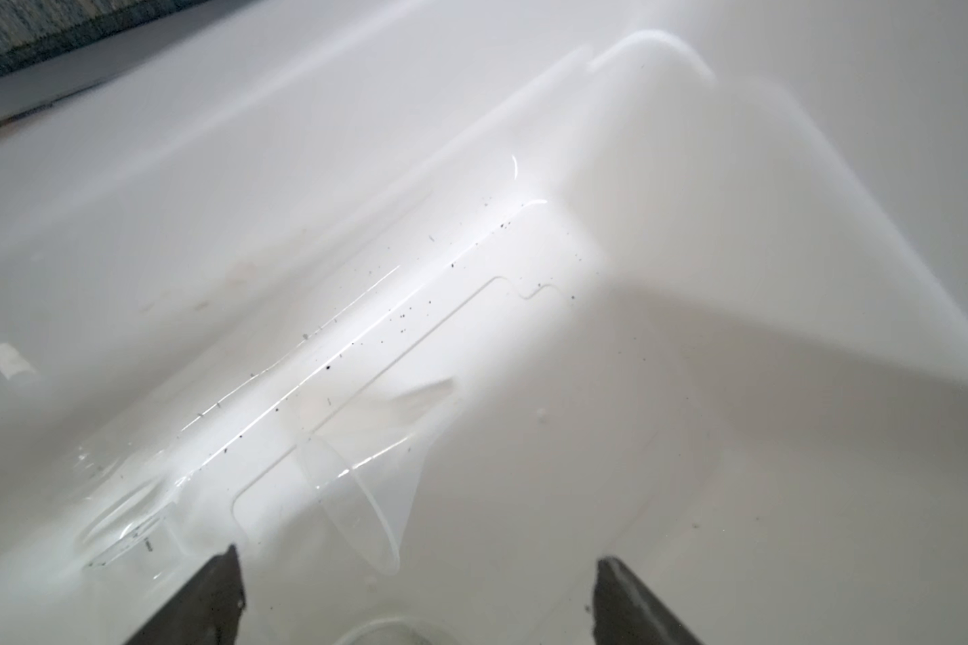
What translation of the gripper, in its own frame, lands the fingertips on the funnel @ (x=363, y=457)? 0.024 m left, 0.067 m down, 0.110 m forward
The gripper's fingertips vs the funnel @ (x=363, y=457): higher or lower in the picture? lower
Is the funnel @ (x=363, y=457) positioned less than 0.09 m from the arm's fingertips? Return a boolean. false
